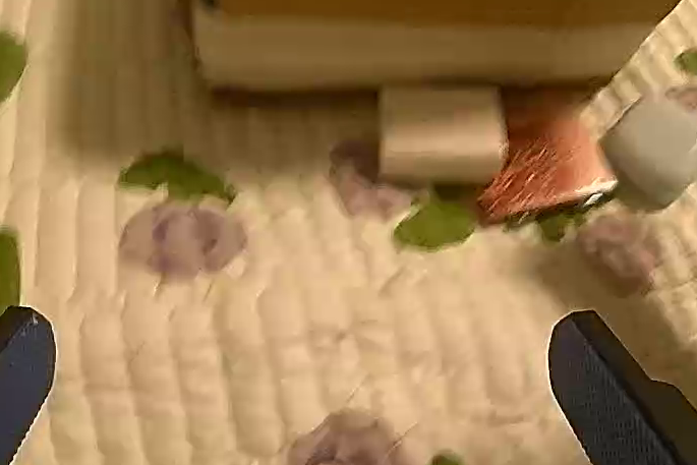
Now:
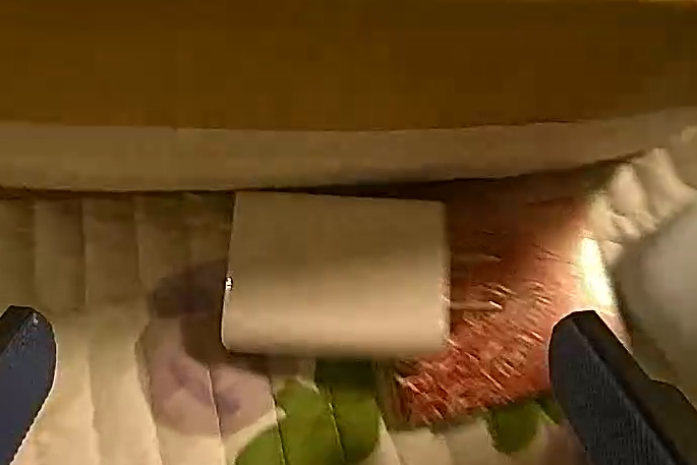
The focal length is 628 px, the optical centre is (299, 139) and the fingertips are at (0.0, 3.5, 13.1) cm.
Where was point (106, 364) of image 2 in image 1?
[310, 186]
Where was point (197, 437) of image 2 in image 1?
[370, 220]
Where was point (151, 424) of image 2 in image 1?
[342, 216]
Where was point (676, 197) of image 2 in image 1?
[636, 97]
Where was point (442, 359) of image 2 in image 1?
[504, 181]
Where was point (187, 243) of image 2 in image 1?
[344, 127]
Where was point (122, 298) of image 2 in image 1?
[311, 155]
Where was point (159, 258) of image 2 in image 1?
[329, 135]
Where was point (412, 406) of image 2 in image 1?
[490, 208]
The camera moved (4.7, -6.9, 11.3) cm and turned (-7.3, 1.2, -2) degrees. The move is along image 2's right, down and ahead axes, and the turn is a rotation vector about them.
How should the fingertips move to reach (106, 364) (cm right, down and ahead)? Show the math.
Match in image 1: (310, 186)
Lens distortion: noticeable, but triangulation still works here
Without the rotation = (310, 186) rotated by (7.3, -1.2, 2) degrees = (297, 106)
Disparity in y = 106 - 364 = -258 px
Pixels from centre = 106 - 139 = -33 px
Depth = (focal length * move down - pixels from centre * move ahead) / disparity = (628 * (-6.9) - (-33) * 11.3) / (-258) = (-4333.2 - (-372.9)) / (-258) = -3960.3 / (-258) = 15.4 cm
Right of the camera ≈ -5.1 cm
Down from the camera ≈ 6.0 cm
Offset = (right, down, depth) - fingertips = (-5.1, 6.0, 15.4) - (0.0, 3.5, 13.1) = (-5.1, 2.5, 2.3) cm
Is that point where the fingertips would close? no
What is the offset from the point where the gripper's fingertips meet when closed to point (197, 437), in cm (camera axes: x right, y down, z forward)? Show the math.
Match in image 1: (370, 220)
Lens distortion: too large to triangulate
Depth ≈ 13.7 cm
Right of the camera ≈ -2.4 cm
Down from the camera ≈ 7.1 cm
Offset = (right, down, depth) - fingertips = (-2.4, 7.1, 13.7) - (0.0, 3.5, 13.1) = (-2.4, 3.6, 0.6) cm
Is that point where the fingertips would close? no
